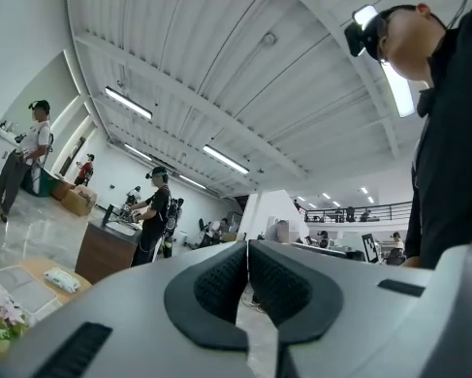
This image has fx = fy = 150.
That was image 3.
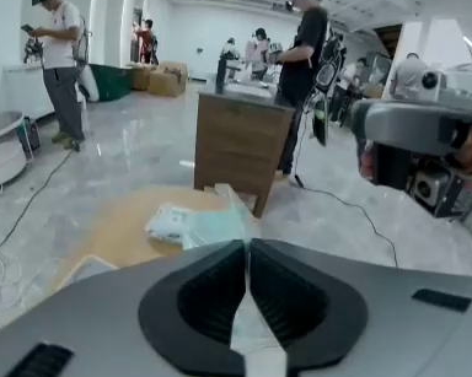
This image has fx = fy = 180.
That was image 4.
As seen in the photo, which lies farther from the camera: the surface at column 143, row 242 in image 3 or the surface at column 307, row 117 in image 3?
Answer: The surface at column 307, row 117 in image 3
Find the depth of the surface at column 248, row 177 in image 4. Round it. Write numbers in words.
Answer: One hundred ten centimetres
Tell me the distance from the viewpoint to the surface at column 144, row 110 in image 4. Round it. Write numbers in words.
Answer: Two hundred sixty-six centimetres
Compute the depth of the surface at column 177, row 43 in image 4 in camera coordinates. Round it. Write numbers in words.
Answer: Four hundred twenty centimetres
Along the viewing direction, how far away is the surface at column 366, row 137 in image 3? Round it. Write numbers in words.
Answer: One hundred seventy-one centimetres
